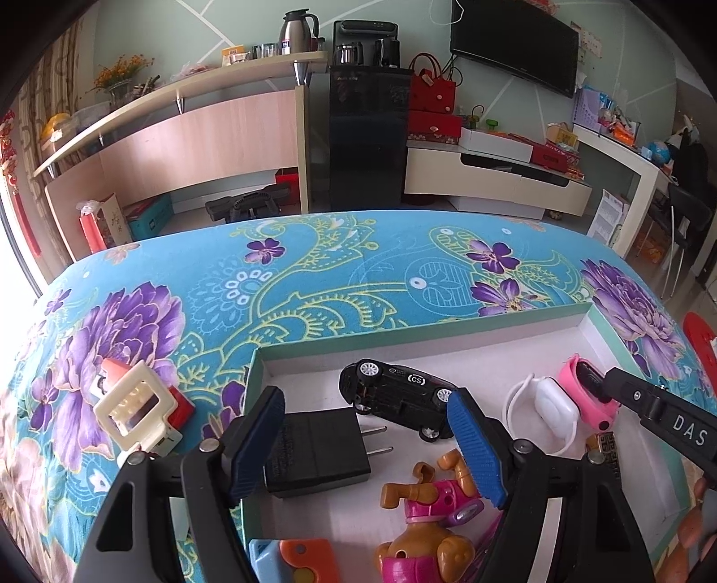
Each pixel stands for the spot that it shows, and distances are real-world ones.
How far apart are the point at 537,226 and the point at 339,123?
92.7 cm

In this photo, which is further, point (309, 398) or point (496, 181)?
point (496, 181)

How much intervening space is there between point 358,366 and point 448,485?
0.080 m

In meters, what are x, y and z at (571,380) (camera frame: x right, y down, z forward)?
(0.146, 0.045, 0.150)

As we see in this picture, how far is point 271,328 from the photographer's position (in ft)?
0.679

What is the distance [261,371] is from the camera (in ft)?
0.529

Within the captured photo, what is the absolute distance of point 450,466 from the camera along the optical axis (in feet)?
0.383

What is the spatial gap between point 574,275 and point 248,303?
368 mm

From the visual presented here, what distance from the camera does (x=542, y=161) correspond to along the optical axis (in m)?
1.167

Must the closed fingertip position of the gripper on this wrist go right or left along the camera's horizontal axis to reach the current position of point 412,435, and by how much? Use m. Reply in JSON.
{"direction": "right", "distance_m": 0.030}

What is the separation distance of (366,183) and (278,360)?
113.3cm

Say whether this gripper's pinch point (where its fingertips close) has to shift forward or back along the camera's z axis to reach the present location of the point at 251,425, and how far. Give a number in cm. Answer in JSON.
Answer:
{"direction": "back", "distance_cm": 5.2}

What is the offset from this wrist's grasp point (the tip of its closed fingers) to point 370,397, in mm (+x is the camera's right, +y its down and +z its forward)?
(4, 12, 24)

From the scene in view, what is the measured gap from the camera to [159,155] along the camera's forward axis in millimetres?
925

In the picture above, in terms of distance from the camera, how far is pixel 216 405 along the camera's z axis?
0.162m

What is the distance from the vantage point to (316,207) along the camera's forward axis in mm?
1260

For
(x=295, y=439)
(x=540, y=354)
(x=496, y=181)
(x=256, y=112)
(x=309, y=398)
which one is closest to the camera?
(x=295, y=439)

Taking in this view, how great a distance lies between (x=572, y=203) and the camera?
1.287 m

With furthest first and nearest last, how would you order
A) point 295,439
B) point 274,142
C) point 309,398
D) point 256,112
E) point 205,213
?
point 205,213, point 274,142, point 256,112, point 309,398, point 295,439

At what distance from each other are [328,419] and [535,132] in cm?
207.2

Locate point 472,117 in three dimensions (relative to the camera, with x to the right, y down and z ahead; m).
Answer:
(0.620, -1.136, 1.178)

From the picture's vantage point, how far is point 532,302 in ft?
0.783

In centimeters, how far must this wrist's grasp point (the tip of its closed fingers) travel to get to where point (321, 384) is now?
5.4

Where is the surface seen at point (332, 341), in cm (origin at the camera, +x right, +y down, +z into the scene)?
(-1.9, 1.5, 16.8)

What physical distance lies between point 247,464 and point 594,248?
1.690 ft

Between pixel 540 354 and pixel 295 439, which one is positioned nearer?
pixel 295 439

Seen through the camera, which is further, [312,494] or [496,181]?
[496,181]
